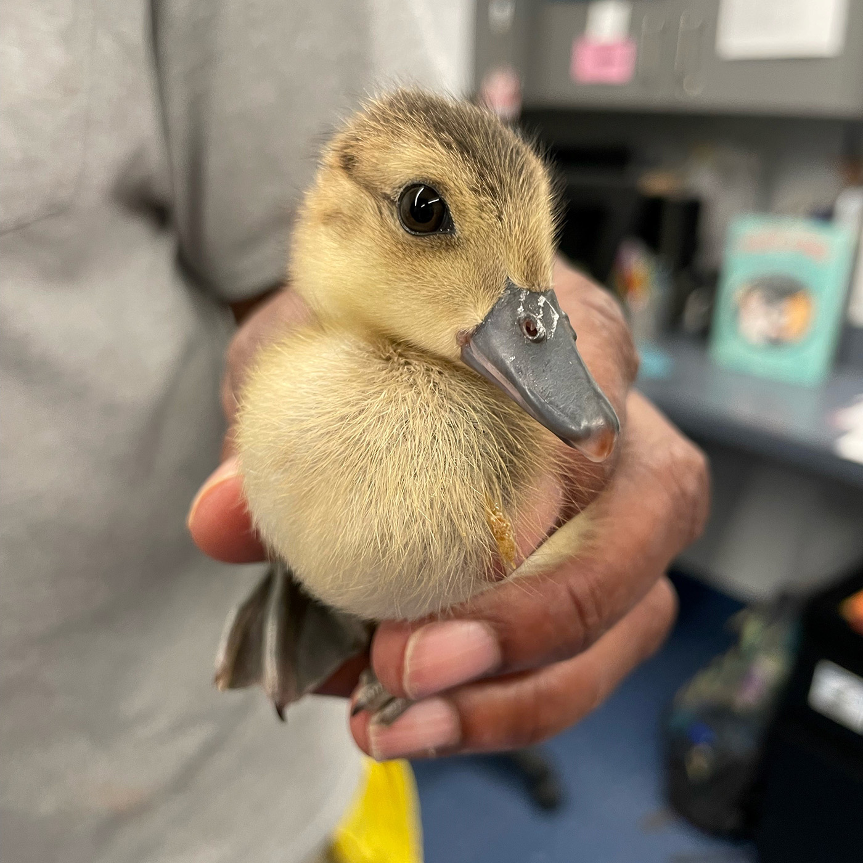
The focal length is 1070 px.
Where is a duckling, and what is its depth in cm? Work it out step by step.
Position in the image: (407, 392)
Edges: (282, 707), (476, 107)
Apparent size = √((476 − 282)² + (707 − 107)²) = 631 px
Physical size ≈ 11.0 cm
Depth = focal length × physical size ÷ apparent size = 1070 × 11.0 ÷ 631 = 18.7 cm
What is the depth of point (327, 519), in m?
0.184
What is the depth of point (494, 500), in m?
0.186
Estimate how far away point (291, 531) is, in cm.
19.1
